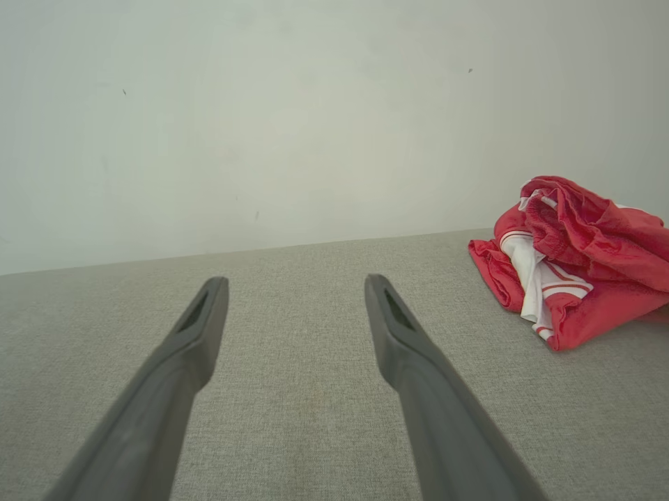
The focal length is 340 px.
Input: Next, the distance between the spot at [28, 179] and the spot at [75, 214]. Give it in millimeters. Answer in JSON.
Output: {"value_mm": 107}
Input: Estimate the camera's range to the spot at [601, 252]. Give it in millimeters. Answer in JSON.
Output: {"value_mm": 257}
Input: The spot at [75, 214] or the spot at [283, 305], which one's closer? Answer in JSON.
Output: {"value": "spot at [283, 305]"}
